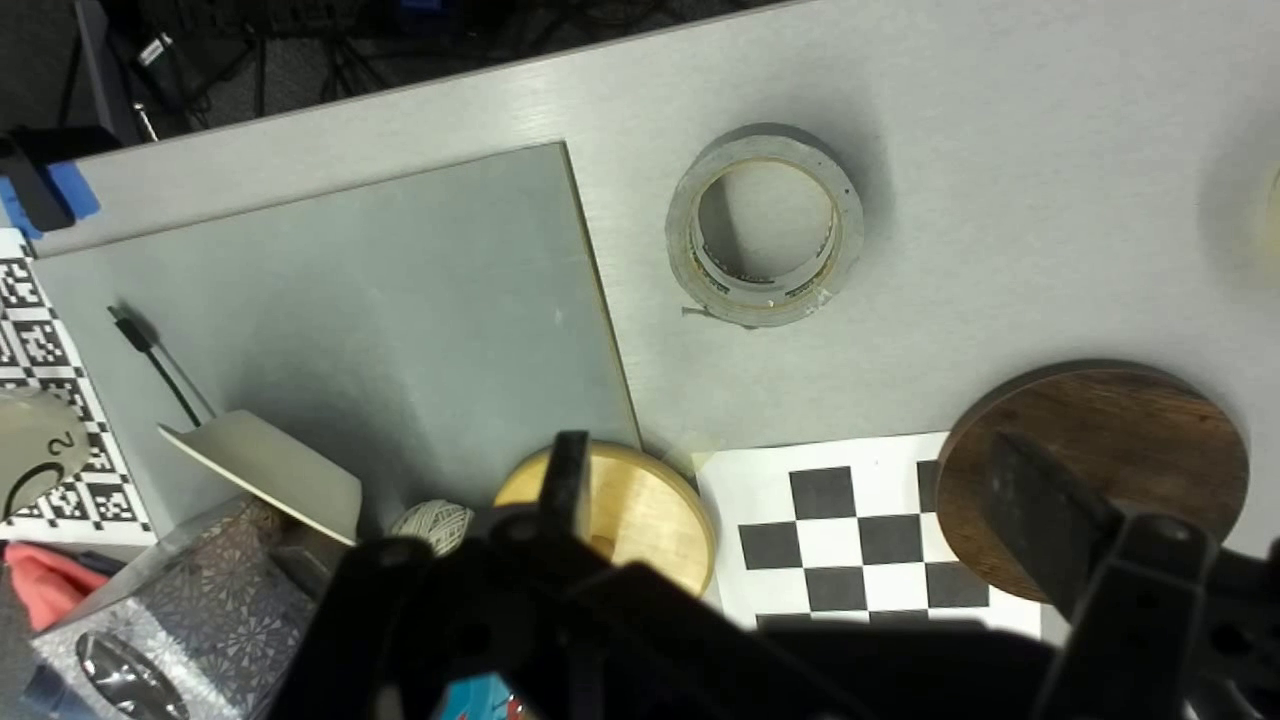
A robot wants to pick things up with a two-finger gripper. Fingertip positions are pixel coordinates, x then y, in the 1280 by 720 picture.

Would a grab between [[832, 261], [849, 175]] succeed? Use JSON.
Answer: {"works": false, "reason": "too_narrow"}

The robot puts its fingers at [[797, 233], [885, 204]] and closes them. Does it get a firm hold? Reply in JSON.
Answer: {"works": true}

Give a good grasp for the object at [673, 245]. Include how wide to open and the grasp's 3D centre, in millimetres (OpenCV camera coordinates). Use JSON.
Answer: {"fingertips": [[809, 225], [876, 229]], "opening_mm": 35, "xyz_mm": [108, -73, 397]}

